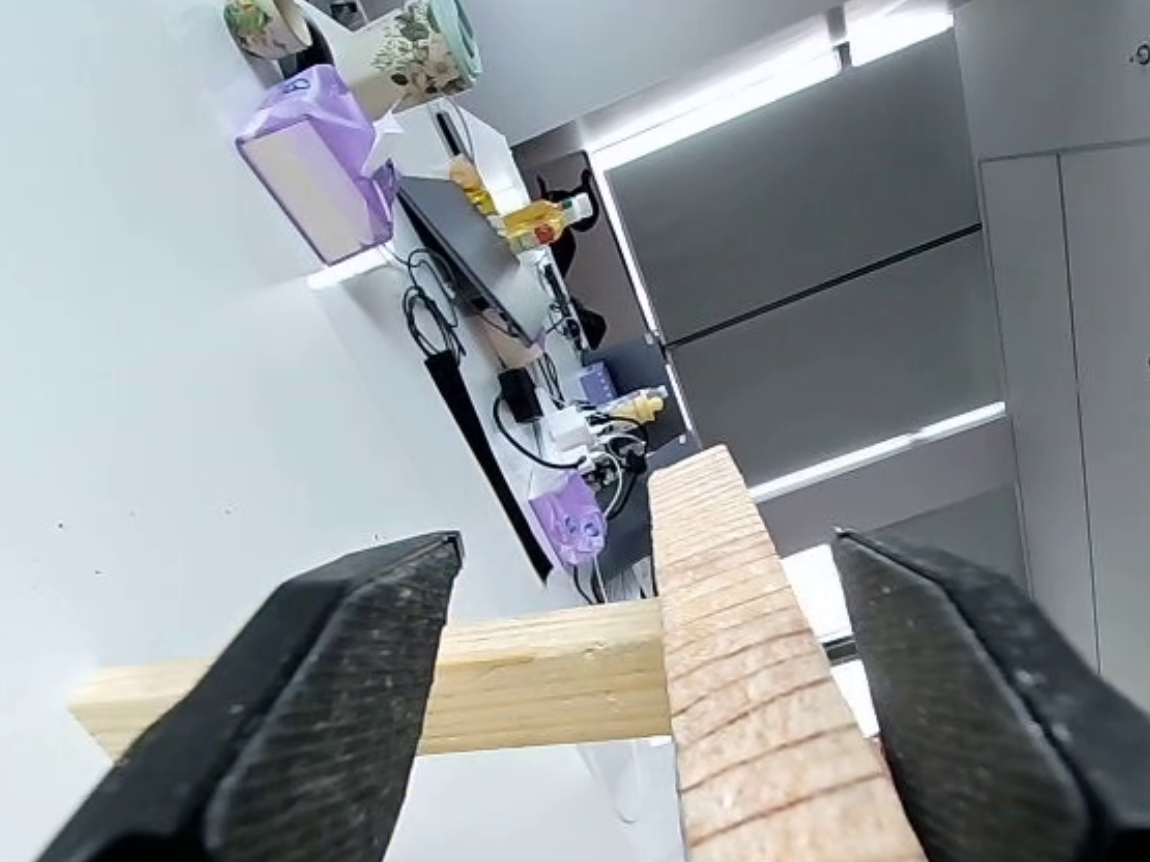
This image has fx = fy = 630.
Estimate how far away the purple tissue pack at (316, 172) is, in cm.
47.5
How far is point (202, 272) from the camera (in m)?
0.348
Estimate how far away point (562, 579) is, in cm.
84.4
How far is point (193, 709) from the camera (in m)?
0.057
